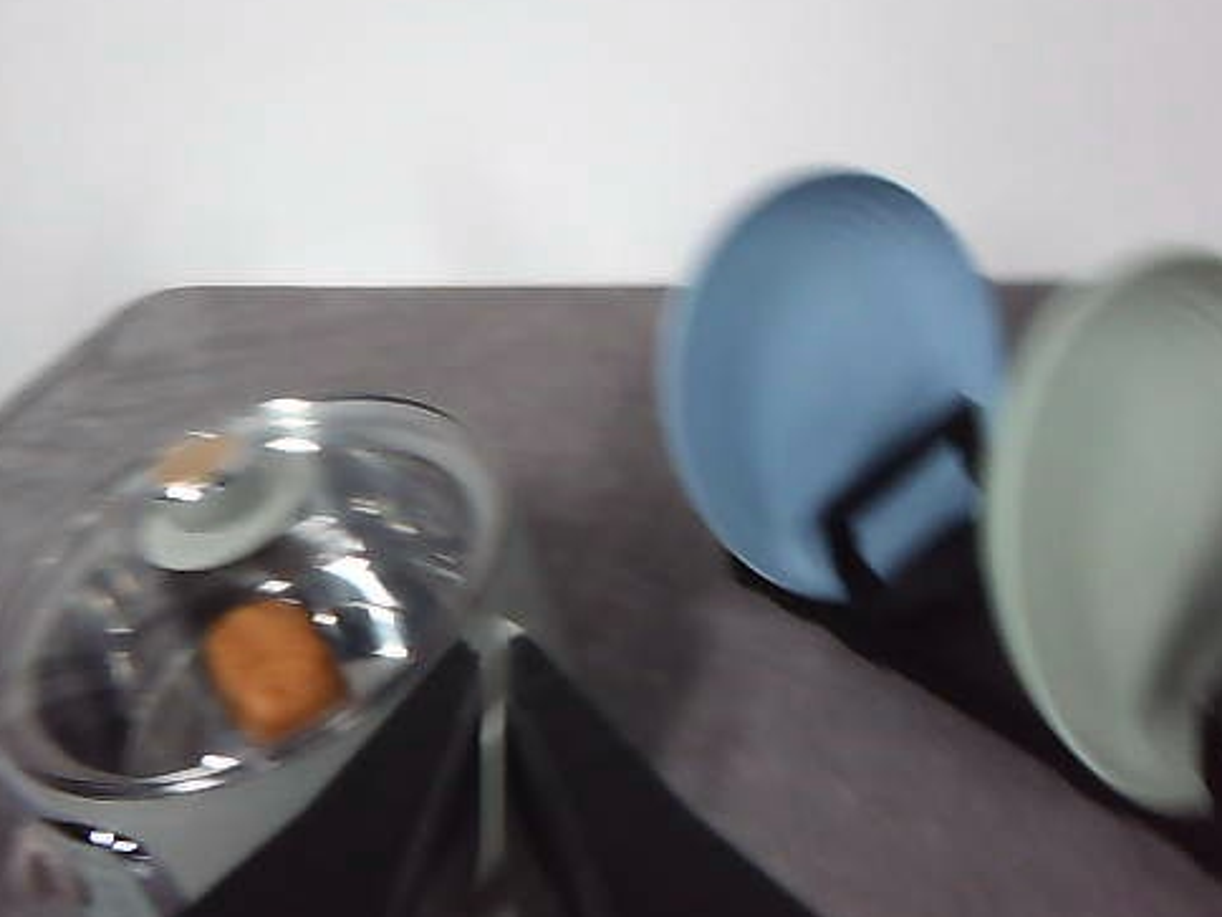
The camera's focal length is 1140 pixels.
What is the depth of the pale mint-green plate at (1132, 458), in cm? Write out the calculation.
Actual size ≈ 18.7 cm
Edges: (1128, 266), (1128, 797)
Apparent size = 797 − 266 = 531 px
Distance = focal length × actual size ÷ apparent size = 1140 × 18.7 ÷ 531 = 40.1 cm
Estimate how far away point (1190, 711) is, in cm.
43.1
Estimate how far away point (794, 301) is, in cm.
55.4
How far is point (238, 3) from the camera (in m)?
0.93
